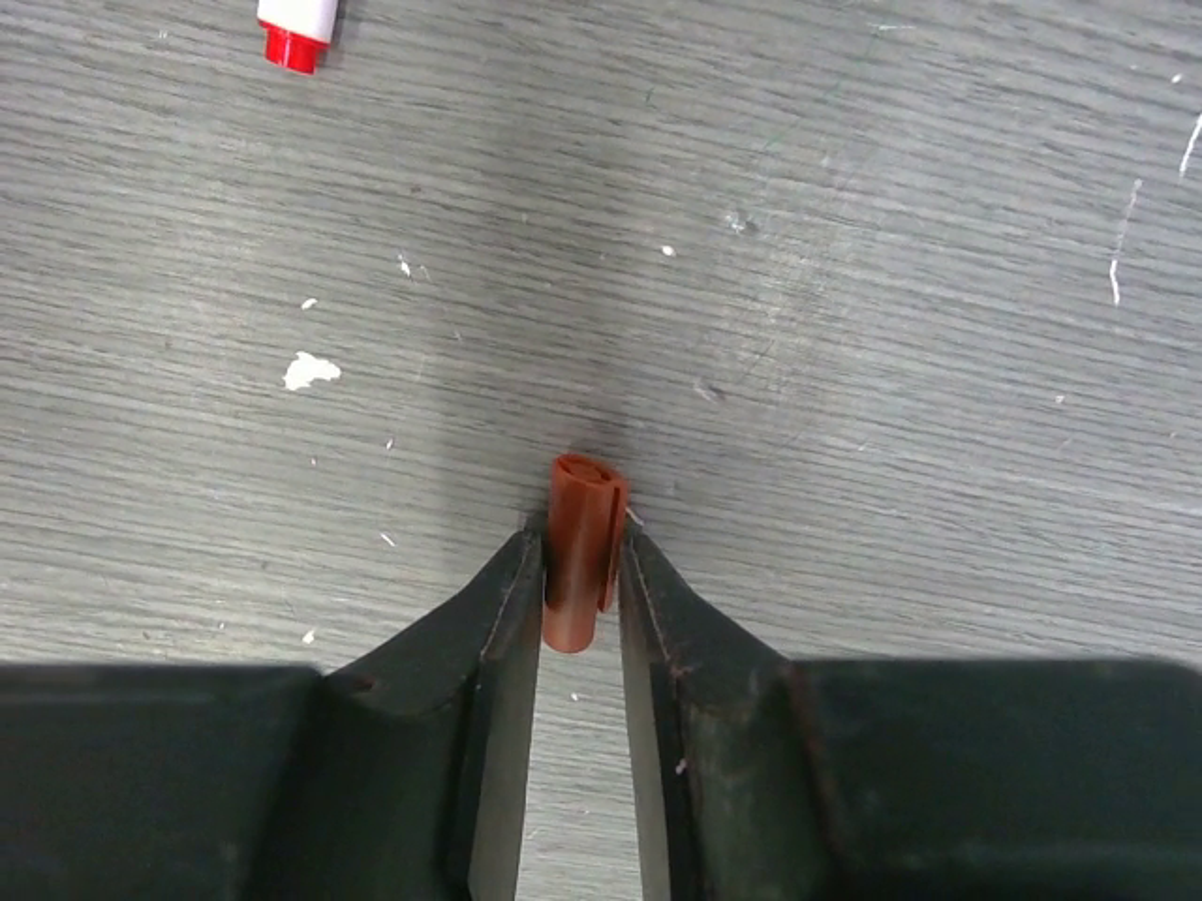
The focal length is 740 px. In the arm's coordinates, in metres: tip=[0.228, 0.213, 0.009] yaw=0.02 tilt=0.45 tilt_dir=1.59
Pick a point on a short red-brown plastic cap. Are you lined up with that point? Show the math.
Short red-brown plastic cap: pixel (585, 503)
Where the gripper would land: (580, 547)
Offset right in the image: about 0.001 m
Offset up in the image: about 0.015 m
Image right, in the arm's axes = (cos(yaw), sin(yaw)) = (cos(0.02), sin(0.02)) = (1.000, 0.020)
Image up, in the arm's axes = (-sin(yaw), cos(yaw)) = (-0.020, 1.000)
Move = offset right * image right + offset up * image up = 0.001 * (1.000, 0.020) + 0.015 * (-0.020, 1.000) = (0.001, 0.015) m
New position = tip + move = (0.228, 0.213) + (0.001, 0.015) = (0.229, 0.228) m
Length of the move = sqrt(0.001^2 + 0.015^2) = 0.015 m
Lined up (within 0.02 m)? 0.015 < 0.02, so yes
